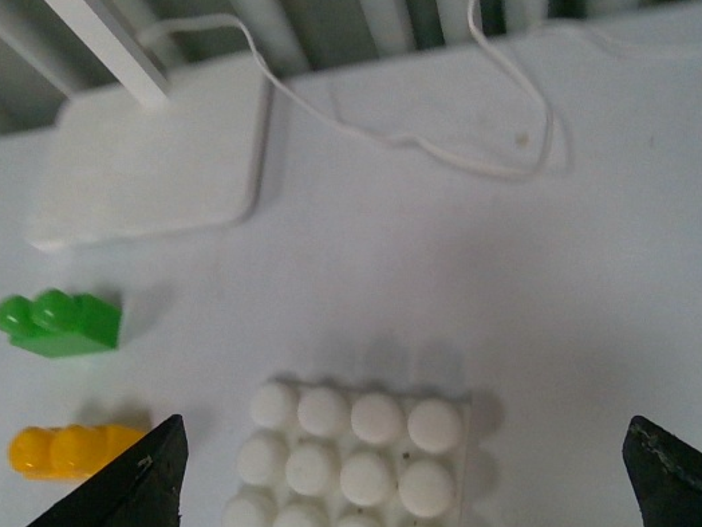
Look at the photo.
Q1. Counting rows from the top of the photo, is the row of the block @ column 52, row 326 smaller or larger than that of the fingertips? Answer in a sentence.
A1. The row number is smaller for the block @ column 52, row 326.

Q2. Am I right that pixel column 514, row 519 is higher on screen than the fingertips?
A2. No.

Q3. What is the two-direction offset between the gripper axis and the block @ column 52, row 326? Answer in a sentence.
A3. Aligning the claw with the block @ column 52, row 326 in gripper coordinates takes 20.7 cm to the left and 11.7 cm down.

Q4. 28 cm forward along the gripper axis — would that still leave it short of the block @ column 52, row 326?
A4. no

